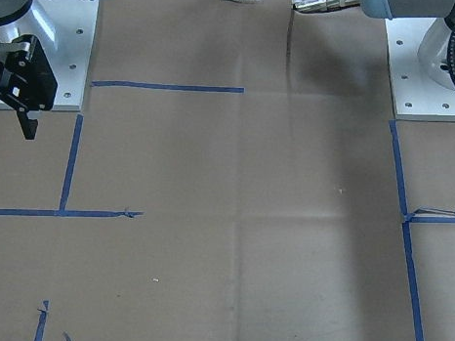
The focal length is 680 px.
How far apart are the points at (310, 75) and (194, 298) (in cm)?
44.1
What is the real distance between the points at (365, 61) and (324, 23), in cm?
9.5
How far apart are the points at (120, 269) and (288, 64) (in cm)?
45.2
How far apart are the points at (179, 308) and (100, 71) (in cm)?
45.0
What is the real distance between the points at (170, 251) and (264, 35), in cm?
44.1
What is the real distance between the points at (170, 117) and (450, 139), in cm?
43.7
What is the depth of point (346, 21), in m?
1.147
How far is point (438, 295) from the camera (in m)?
0.925
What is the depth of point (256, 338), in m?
0.877
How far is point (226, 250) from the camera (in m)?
0.943
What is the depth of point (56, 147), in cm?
102.2
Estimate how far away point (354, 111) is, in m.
1.085
